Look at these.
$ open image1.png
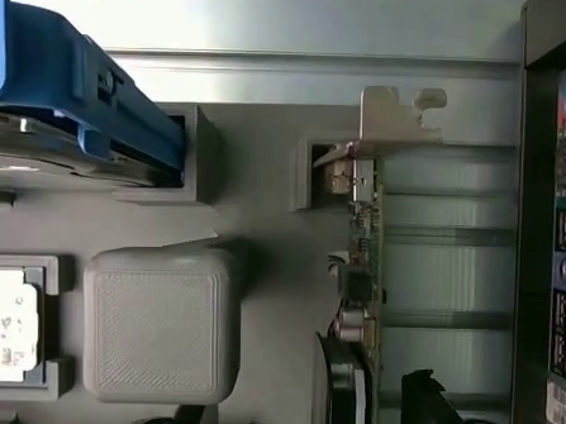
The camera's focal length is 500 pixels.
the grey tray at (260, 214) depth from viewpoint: 23.3 centimeters
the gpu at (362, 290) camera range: 16.0 centimeters
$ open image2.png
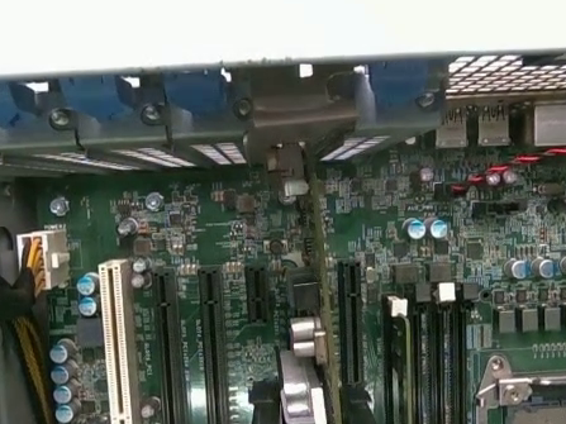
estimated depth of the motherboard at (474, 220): 22.4 centimeters
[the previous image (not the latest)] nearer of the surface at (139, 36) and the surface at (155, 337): the surface at (155, 337)
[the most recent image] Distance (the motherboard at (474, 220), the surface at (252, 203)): 10.0 centimeters
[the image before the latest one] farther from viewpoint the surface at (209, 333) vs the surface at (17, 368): the surface at (17, 368)
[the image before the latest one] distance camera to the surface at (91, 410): 22.9 centimeters
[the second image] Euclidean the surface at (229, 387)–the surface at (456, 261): 11.7 centimeters
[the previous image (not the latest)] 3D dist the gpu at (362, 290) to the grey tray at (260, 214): 8.5 centimeters
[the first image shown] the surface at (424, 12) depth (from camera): 23.9 centimeters
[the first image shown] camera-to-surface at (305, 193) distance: 19.2 centimeters
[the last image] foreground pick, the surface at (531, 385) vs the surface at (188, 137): the surface at (188, 137)
